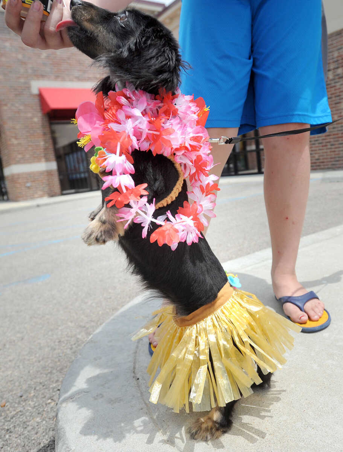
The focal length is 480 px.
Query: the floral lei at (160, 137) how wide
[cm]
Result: about 19.2 cm
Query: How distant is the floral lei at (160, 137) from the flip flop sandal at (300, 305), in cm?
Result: about 48.5 cm
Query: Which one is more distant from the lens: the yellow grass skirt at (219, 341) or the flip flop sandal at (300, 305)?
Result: the flip flop sandal
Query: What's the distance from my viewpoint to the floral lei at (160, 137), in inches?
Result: about 27.4 in
